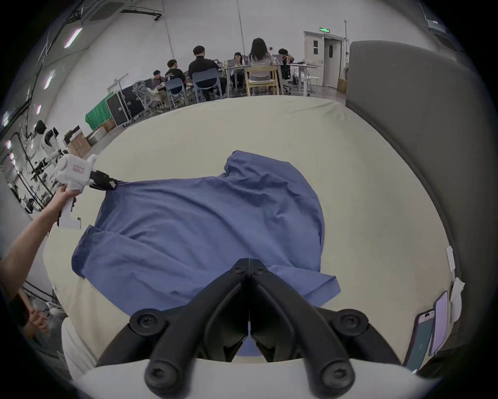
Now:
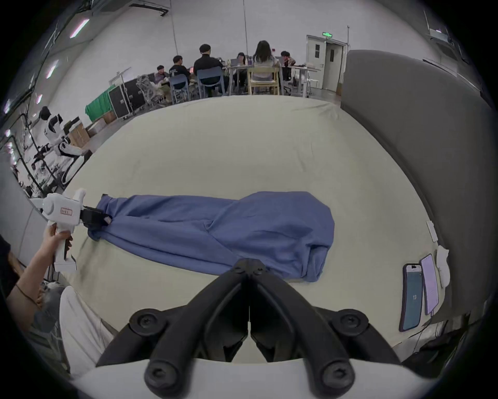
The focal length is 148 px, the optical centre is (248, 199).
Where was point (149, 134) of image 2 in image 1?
[135, 149]
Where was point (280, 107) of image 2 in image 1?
[278, 109]
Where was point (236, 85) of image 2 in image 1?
[235, 86]
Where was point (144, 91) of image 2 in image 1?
[141, 97]
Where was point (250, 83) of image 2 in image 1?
[248, 84]
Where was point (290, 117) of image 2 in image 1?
[290, 121]
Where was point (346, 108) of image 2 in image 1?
[352, 106]
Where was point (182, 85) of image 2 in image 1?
[179, 89]
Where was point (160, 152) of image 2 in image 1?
[141, 174]
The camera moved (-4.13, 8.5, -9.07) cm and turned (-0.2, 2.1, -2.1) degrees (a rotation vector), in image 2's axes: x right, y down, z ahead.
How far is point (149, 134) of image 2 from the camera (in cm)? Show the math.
Same point in image 1: (135, 149)
Lens distortion: too large to triangulate
Depth ≈ 67.3 cm
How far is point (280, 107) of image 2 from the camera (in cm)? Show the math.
Same point in image 1: (278, 109)
Lens distortion: too large to triangulate
Depth ≈ 76.1 cm
